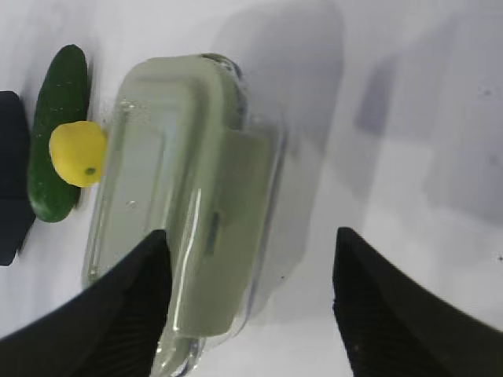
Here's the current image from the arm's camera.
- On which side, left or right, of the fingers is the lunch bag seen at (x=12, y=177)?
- left
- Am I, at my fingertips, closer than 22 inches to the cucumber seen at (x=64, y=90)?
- yes
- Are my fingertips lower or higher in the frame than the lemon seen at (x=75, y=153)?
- lower
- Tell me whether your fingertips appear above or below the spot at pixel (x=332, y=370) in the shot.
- above
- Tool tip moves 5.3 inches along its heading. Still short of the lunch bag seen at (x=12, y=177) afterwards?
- yes
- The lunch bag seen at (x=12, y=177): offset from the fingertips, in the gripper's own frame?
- 10.3 inches left / 4.3 inches down / 12.0 inches forward
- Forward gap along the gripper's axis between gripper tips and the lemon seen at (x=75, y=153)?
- approximately 7.4 inches
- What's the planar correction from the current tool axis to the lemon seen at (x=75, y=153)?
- 5.2 inches left / 1.5 inches down
